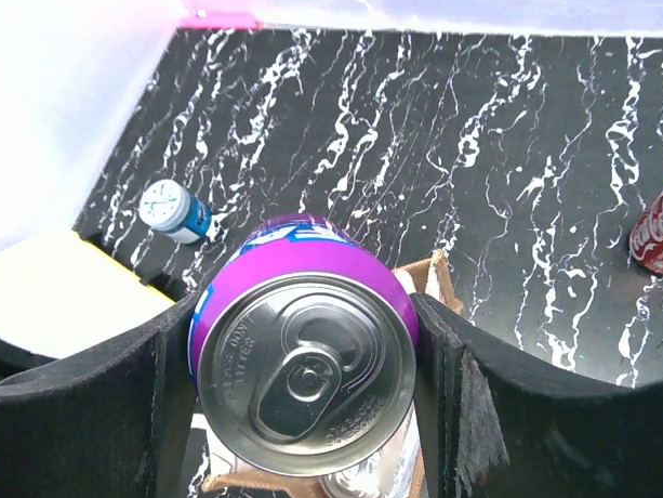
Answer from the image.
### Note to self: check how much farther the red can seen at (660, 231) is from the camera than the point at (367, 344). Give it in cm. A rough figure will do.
24 centimeters

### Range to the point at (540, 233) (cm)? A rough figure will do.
45 centimeters

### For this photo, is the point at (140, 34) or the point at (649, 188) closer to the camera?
The point at (649, 188)

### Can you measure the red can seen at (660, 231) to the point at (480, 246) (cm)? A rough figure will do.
16 centimeters

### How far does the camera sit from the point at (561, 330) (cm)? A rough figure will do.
41 centimeters

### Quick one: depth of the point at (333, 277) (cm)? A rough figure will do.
11 centimeters

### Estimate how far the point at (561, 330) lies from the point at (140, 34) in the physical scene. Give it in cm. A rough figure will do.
77 centimeters

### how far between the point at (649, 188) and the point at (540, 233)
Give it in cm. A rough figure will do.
12 centimeters

